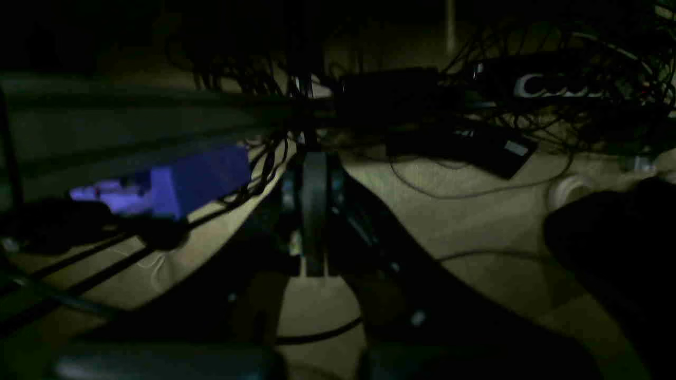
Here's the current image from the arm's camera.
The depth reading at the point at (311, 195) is 8.7 centimetres.
